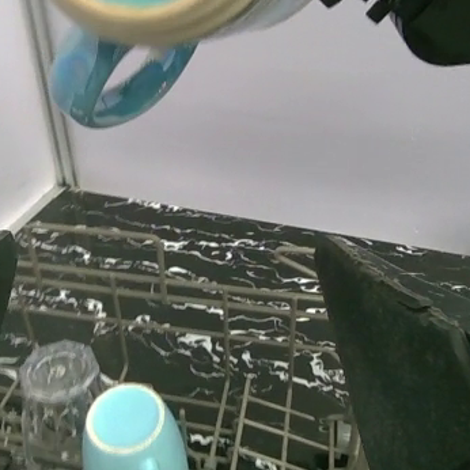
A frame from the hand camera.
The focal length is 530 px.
> Suppose the blue cup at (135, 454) gets bumped leftward in the photo. Does that move it toward the centre?
No
> Rejecting the object shown higher in the frame, which of the blue cup or the handle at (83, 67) would be chosen?
The blue cup
> If the camera faces along -z, as in OpenGL, which would have the larger z coordinate, the blue cup or the handle?
The handle
